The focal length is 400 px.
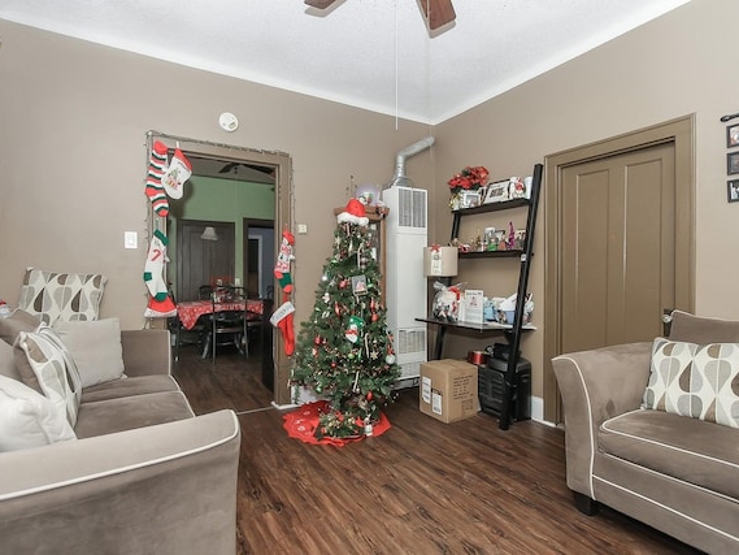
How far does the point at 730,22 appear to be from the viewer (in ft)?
7.50

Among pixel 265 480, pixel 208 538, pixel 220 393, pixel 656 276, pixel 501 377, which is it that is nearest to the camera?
pixel 208 538

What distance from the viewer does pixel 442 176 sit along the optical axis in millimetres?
4293

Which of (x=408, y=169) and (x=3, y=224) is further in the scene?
(x=408, y=169)

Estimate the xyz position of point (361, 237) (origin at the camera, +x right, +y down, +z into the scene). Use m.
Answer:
(-0.07, -0.32, 3.20)

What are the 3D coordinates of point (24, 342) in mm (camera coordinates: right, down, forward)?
(-1273, 239, 1442)

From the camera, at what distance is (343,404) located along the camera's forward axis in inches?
122

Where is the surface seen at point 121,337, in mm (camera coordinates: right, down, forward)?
(-1623, 390, 2576)

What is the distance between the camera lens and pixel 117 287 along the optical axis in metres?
2.91

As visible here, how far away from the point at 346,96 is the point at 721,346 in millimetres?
3392

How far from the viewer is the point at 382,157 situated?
4122 millimetres

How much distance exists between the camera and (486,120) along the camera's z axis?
3759mm

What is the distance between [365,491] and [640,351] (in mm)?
1664

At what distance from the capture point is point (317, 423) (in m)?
3.10

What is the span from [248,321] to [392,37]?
404cm

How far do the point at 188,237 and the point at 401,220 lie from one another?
426 cm

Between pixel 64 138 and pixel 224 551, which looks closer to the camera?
pixel 224 551

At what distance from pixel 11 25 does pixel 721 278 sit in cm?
467

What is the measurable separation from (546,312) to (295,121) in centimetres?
271

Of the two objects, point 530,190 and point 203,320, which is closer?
point 530,190

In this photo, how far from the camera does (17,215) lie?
102 inches

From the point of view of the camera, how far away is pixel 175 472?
3.22 feet

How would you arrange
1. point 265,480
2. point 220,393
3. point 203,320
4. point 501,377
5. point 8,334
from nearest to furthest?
point 8,334, point 265,480, point 501,377, point 220,393, point 203,320
